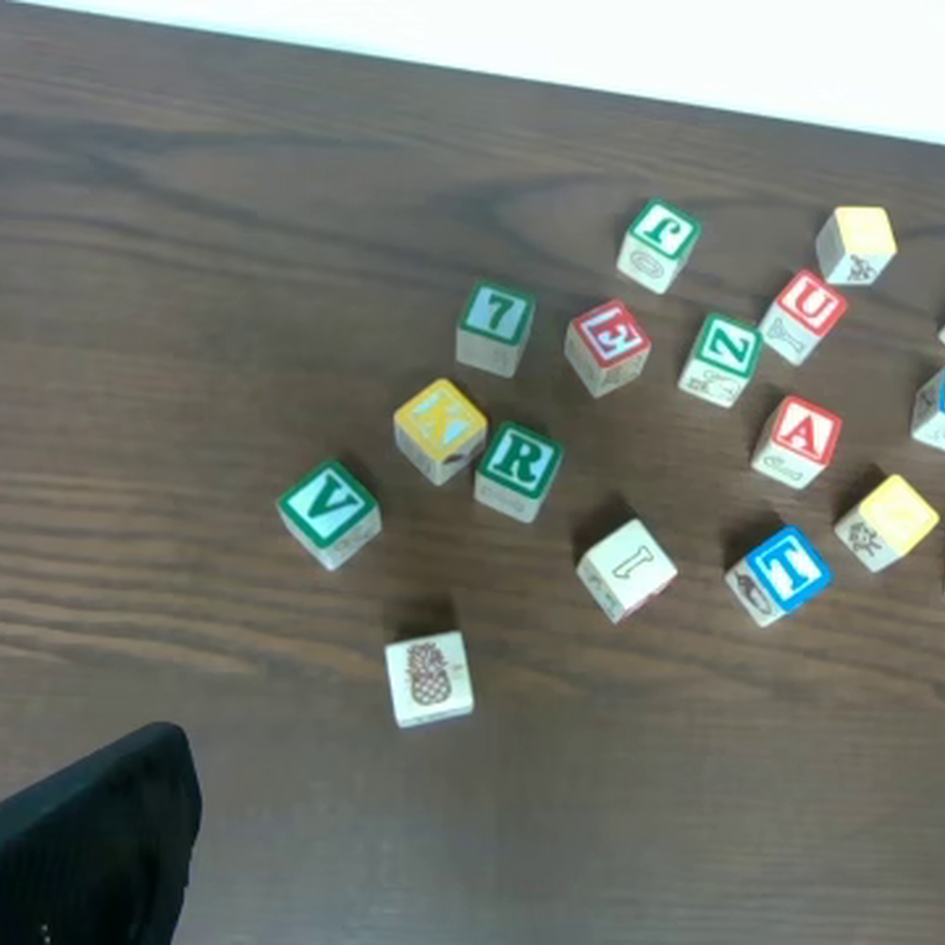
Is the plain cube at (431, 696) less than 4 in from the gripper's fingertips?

No.

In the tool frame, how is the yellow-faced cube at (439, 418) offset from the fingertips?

2.7 in to the left; 2.8 in down; 10.9 in forward.

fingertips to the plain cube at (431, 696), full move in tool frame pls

2.5 in to the left; 5.9 in down; 7.4 in forward.

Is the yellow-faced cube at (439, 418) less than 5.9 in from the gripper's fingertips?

No.

